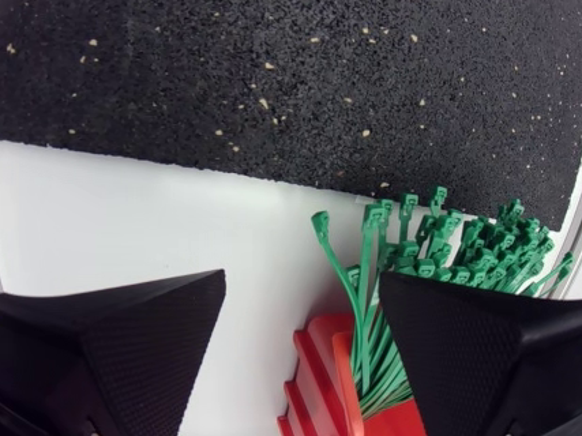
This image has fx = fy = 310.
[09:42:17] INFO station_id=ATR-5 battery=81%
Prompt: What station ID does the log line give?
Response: The station ID is ATR-5.

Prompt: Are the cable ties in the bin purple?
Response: No, the cable ties are green.

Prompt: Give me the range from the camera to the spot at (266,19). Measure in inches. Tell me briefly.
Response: It's about 5.5in away.

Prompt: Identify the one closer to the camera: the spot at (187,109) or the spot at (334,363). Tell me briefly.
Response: The spot at (187,109), it seems.

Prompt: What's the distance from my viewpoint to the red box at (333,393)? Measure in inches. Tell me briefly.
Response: Maybe 7.1in.

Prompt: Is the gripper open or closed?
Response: Open

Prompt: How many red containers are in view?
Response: Just one

